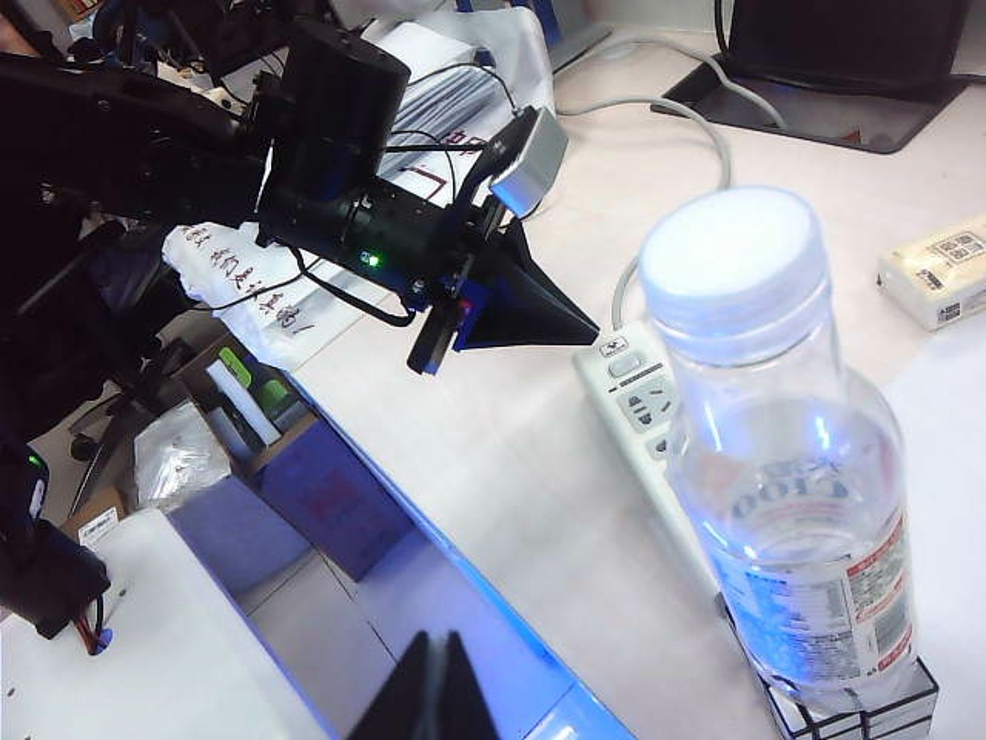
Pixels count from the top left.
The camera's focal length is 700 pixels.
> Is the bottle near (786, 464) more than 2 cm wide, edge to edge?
Yes
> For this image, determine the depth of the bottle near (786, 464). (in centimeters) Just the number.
17.9
